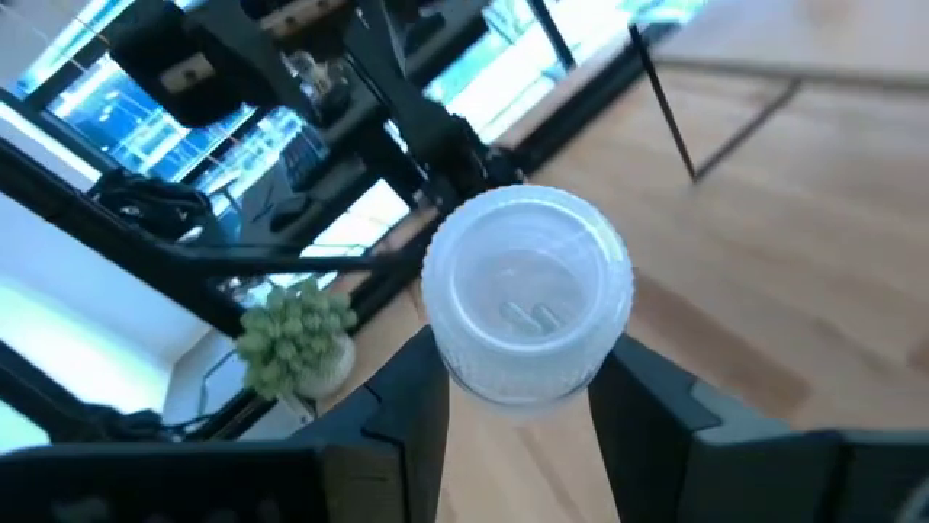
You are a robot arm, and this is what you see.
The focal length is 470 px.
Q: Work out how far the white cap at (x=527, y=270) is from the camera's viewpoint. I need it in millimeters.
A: 77 mm
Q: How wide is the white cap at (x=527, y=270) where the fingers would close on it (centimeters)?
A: 3.4 cm
